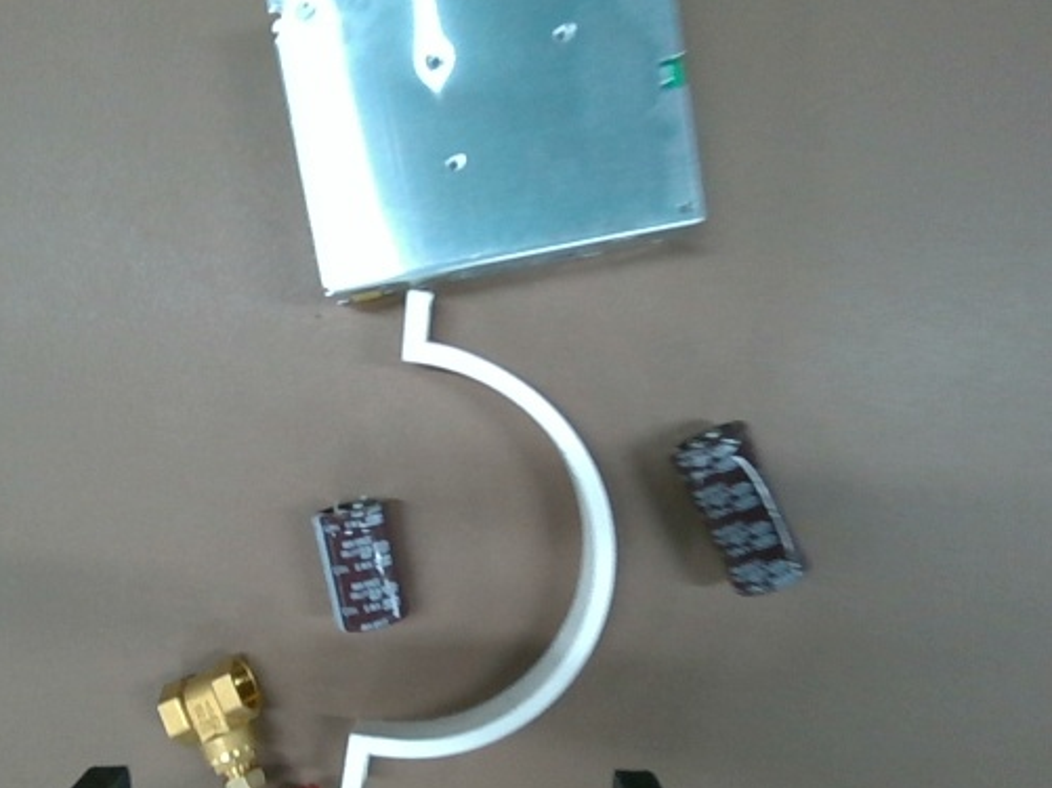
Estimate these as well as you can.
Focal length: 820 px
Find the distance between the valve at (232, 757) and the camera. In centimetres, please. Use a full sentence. The valve at (232, 757) sits 32.2 cm from the camera.
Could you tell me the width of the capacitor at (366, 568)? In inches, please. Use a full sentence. The capacitor at (366, 568) is approximately 1.1 in in width.
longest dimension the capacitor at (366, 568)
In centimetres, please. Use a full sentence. From one end to the other, the capacitor at (366, 568) is roughly 4.9 cm.
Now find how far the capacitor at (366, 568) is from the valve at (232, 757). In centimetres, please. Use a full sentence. The valve at (232, 757) and the capacitor at (366, 568) are 9.5 cm apart.
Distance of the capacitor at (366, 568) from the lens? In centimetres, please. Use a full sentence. In this image, the depth of the capacitor at (366, 568) is roughly 30.7 cm.
